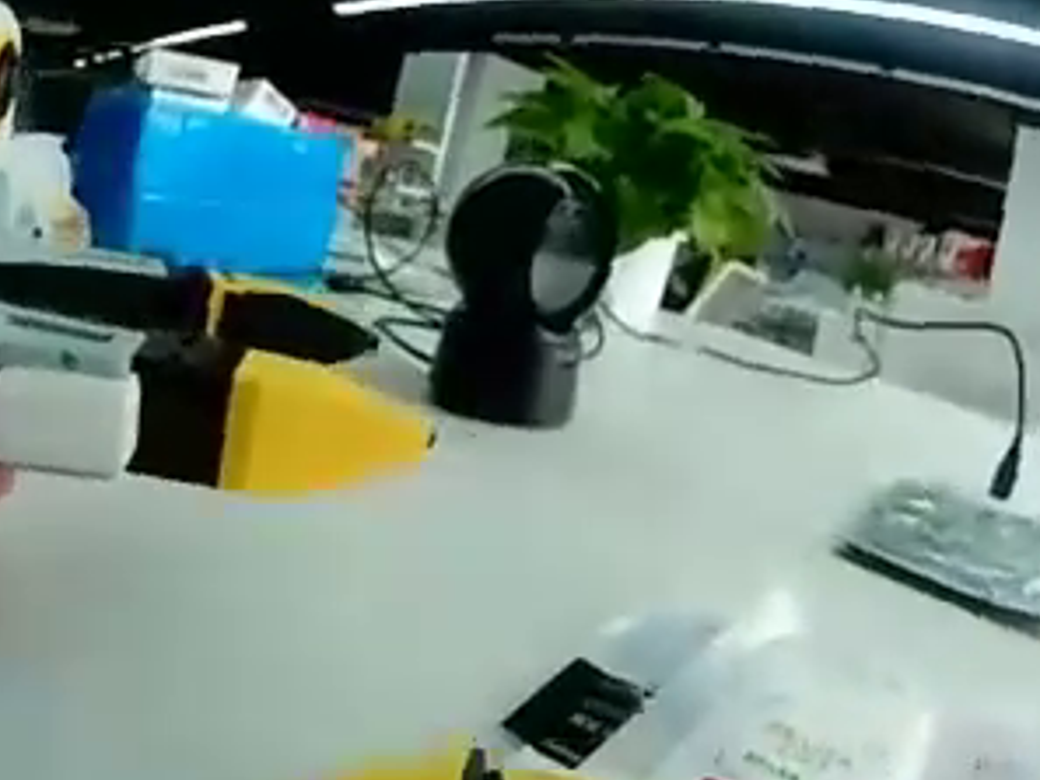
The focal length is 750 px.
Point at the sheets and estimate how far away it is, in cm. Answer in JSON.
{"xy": [810, 764], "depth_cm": 15.0}
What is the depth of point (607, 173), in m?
0.822
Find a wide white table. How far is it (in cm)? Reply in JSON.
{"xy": [57, 729], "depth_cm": 11.8}
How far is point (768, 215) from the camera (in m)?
0.854
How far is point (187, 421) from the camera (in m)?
0.144
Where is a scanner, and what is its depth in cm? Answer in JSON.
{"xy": [520, 295], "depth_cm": 37.3}
